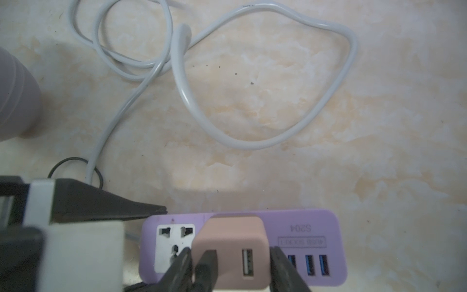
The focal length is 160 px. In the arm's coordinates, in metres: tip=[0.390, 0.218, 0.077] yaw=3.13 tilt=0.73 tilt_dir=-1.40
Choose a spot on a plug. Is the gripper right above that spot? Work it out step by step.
Plug: pixel (235, 232)
Spot straight below the gripper: (232, 246)
Error right in the image ≈ 0.004 m
Error up in the image ≈ 0.009 m
Image right, in the arm's axes = (cos(yaw), sin(yaw)) = (cos(3.13), sin(3.13)) = (-1.000, 0.012)
Image up, in the arm's axes = (-sin(yaw), cos(yaw)) = (-0.012, -1.000)
Move = error right × image right + error up × image up = 0.004 × (-1.000, 0.012) + 0.009 × (-0.012, -1.000) = (-0.004, -0.009) m
New position = tip + move = (0.390, 0.218) + (-0.004, -0.009) = (0.386, 0.209) m
Distance to move = √((-0.004)² + (-0.009)²) = 0.010 m
Lined up (within 0.02 m)? 0.010 < 0.02, so yes
